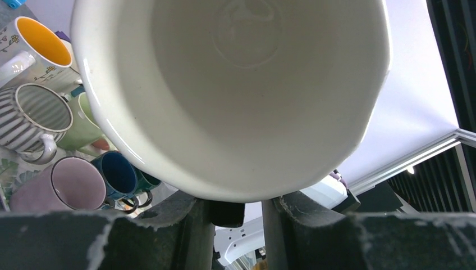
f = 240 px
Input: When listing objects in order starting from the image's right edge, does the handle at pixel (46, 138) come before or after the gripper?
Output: after
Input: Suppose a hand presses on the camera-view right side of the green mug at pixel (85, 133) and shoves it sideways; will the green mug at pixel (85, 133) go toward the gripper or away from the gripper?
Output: away from the gripper
